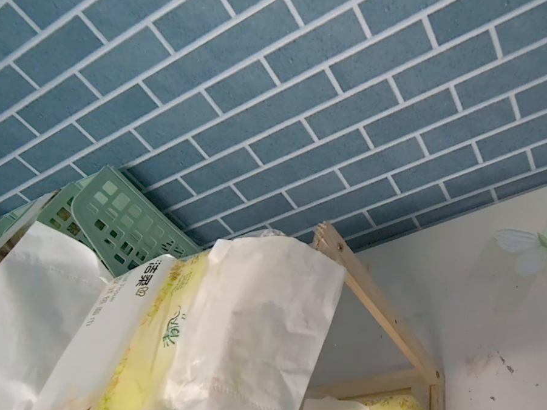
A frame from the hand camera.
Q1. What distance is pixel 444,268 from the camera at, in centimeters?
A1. 49.7 centimeters.

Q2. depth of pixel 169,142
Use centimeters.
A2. 62.5 centimeters.

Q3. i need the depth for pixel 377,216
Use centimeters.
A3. 61.5 centimeters.

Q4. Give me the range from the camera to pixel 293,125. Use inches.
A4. 21.8 inches.

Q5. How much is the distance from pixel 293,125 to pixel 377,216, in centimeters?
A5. 18.4 centimeters.

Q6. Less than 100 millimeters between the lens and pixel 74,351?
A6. No.

